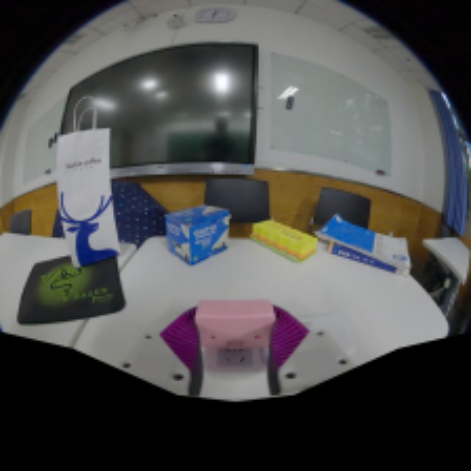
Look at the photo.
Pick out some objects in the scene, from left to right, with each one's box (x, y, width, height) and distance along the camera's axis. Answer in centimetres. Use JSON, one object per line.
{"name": "blue cardboard box", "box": [166, 206, 65, 59], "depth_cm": 33.9}
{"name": "black chair", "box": [204, 179, 67, 44], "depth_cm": 118.5}
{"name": "yellow tissue pack", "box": [250, 221, 68, 40], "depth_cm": 39.5}
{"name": "glass whiteboard", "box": [271, 55, 120, 120], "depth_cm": 117.5}
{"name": "black chair", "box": [311, 187, 59, 42], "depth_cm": 112.7}
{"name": "blue and white paper pack", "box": [315, 214, 97, 59], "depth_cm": 37.9}
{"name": "blue cardboard box", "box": [328, 242, 69, 31], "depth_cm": 41.1}

